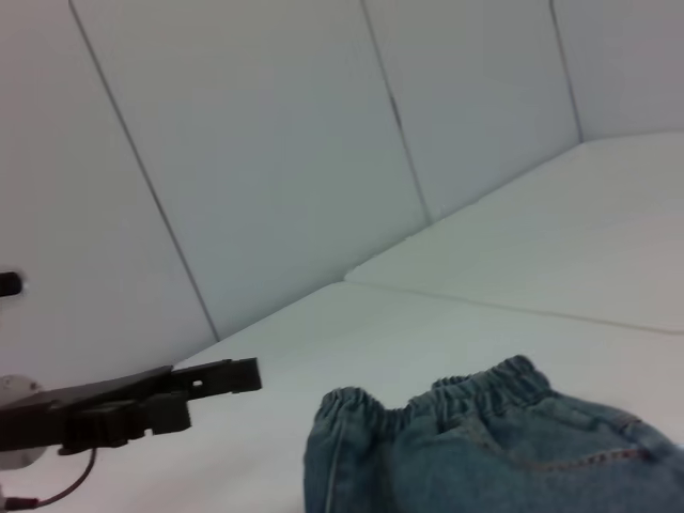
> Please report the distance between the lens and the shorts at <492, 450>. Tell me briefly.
The range from the camera to the shorts at <492, 450> is 43.2 centimeters.
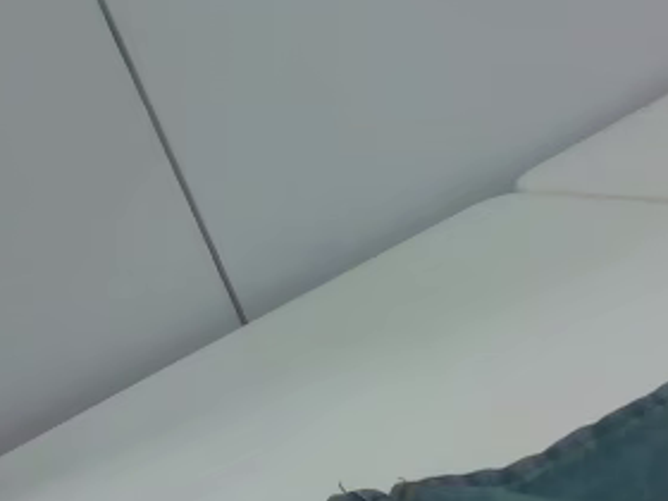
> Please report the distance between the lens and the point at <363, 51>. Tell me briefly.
The range from the camera to the point at <363, 51> is 93.4 centimeters.
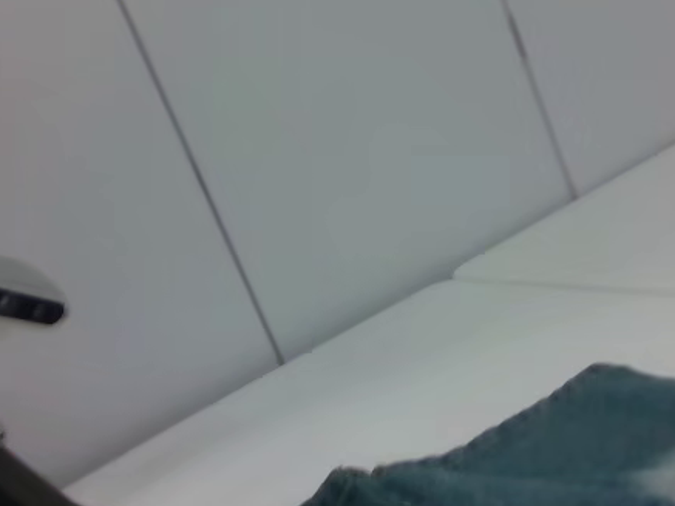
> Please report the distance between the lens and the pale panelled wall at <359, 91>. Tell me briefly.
The range from the camera to the pale panelled wall at <359, 91> is 95.0 centimeters.
